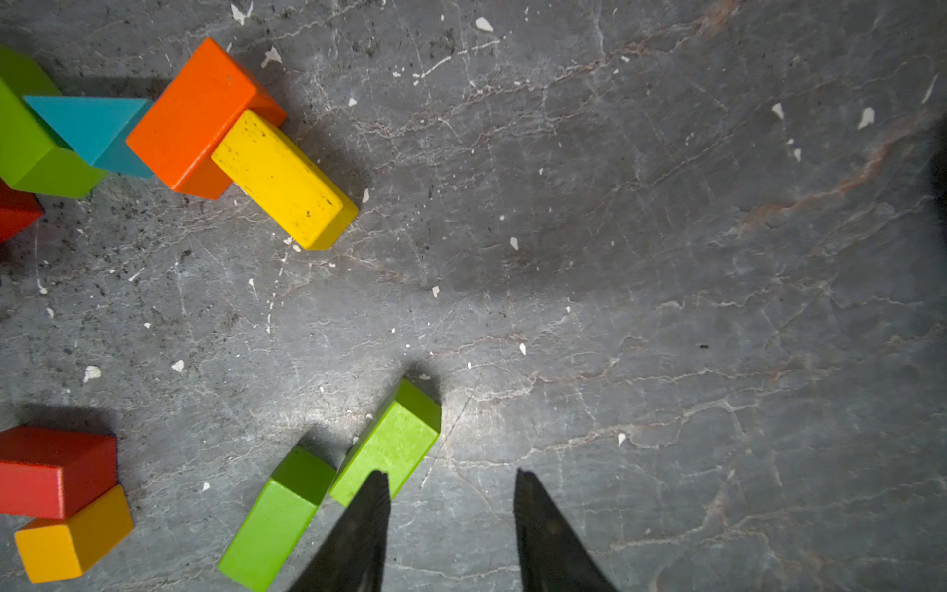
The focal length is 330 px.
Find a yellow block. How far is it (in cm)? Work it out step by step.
Location: (261, 159)
Opposite edges: (261, 206), (307, 158)
Span in pixels = sqrt((307 - 261)^2 + (206 - 158)^2) = 66 px
Physical span: about 3.0 cm
Distance from the camera = focal length * physical span / span in pixels = 330 * 3.0 / 66 = 15.0 cm
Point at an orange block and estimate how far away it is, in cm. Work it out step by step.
Location: (212, 91)
Opposite edges: (160, 178), (250, 73)
Span in pixels = sqrt((250 - 160)^2 + (178 - 73)^2) = 138 px
Physical span: about 6.1 cm
Distance from the camera = focal length * physical span / span in pixels = 330 * 6.1 / 138 = 14.6 cm
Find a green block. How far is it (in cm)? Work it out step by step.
Location: (402, 432)
Opposite edges: (363, 434), (413, 470)
Span in pixels = sqrt((413 - 363)^2 + (470 - 434)^2) = 62 px
Physical span: about 3.1 cm
Distance from the camera = focal length * physical span / span in pixels = 330 * 3.1 / 62 = 16.5 cm
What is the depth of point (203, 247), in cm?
18.5
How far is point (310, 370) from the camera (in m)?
0.19
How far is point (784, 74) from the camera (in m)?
0.17
